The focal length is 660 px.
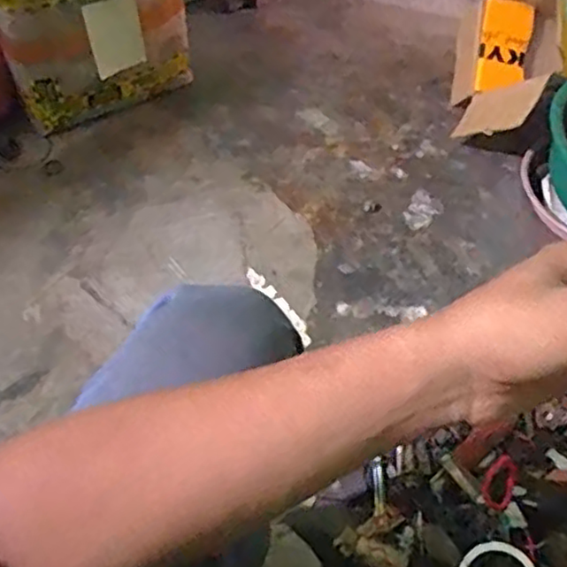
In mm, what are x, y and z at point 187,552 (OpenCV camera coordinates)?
(-45, 126, 327)

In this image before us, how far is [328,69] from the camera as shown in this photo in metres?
1.33

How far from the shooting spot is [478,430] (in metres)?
0.81

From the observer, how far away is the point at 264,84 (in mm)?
1314

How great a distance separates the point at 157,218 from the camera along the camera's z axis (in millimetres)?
1101

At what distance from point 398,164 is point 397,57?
0.29m

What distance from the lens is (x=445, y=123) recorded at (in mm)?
1250

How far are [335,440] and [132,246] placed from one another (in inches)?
31.51

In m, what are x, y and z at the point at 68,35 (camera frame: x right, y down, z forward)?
(-0.365, -0.421, 1.093)

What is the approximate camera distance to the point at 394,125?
1242 mm

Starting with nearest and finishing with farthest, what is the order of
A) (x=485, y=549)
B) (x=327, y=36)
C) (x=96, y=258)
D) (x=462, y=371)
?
(x=462, y=371) → (x=485, y=549) → (x=96, y=258) → (x=327, y=36)

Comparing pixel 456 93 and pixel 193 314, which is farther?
pixel 456 93

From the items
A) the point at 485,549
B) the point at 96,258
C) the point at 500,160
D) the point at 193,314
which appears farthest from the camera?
the point at 500,160

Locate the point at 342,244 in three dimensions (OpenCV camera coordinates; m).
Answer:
(0.098, -0.066, 1.089)

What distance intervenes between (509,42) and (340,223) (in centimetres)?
49.2

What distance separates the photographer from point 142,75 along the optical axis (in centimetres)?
123.4

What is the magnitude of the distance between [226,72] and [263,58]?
0.283 ft

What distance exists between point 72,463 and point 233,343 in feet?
0.38

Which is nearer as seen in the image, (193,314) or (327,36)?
(193,314)

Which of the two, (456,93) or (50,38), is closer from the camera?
(50,38)

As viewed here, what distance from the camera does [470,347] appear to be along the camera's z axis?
0.989 feet

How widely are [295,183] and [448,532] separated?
24.74 inches

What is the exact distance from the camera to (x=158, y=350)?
0.39 metres
